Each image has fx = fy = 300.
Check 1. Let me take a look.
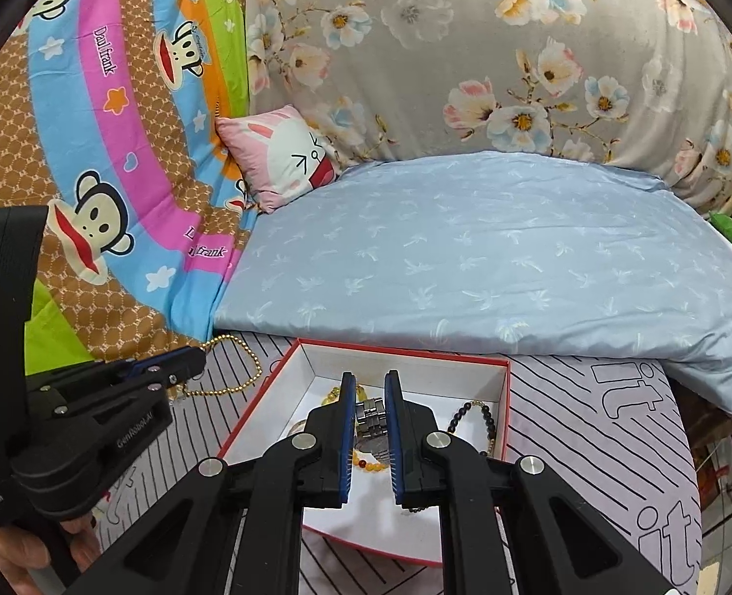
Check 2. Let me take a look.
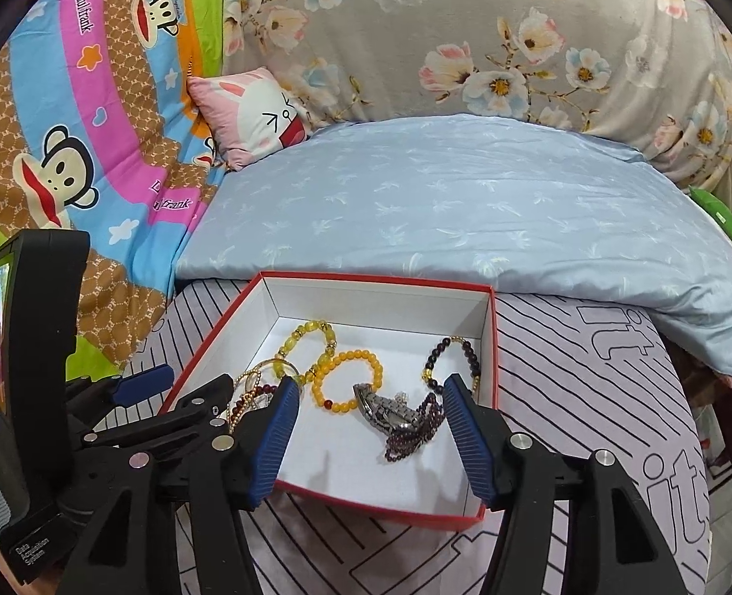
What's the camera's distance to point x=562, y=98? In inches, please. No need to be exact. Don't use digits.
Twenty-seven inches.
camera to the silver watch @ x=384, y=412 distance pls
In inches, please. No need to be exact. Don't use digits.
Nine inches.
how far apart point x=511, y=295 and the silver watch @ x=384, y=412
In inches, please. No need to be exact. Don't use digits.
Eight inches.
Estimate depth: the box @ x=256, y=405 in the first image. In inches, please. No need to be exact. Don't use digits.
Eleven inches.
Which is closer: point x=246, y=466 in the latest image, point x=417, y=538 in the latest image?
Point x=246, y=466 in the latest image.
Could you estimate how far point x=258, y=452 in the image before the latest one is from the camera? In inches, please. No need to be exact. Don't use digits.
Eleven inches.
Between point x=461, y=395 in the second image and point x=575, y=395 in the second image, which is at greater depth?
Point x=575, y=395 in the second image.
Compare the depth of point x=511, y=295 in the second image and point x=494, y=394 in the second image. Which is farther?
Point x=511, y=295 in the second image.
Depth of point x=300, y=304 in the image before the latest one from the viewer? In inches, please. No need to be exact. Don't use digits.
Seventeen inches.
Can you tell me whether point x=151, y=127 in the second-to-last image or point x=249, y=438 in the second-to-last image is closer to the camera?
Point x=249, y=438 in the second-to-last image.
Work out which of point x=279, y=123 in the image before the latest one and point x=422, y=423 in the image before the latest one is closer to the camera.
Point x=422, y=423 in the image before the latest one.
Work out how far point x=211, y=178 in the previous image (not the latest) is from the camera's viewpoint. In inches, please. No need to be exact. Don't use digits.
Twenty-eight inches.
